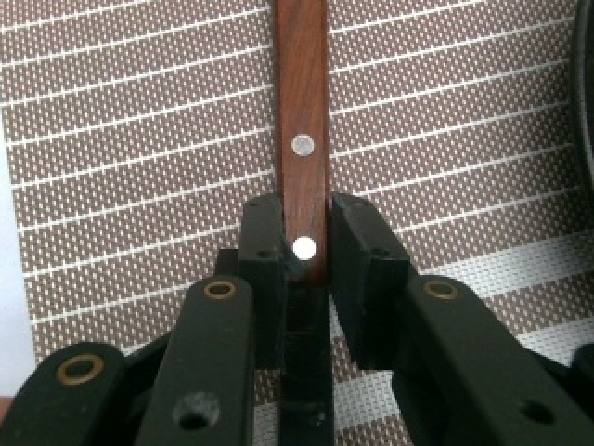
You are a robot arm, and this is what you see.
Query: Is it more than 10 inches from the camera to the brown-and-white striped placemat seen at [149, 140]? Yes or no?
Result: no
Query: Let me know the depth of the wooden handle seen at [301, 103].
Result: 3.8 inches
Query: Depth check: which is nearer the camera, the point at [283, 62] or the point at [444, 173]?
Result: the point at [283, 62]
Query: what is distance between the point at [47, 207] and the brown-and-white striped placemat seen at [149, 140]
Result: 1.4 inches
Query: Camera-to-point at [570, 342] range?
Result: 4.4 inches
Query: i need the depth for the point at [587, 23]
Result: 4.0 inches
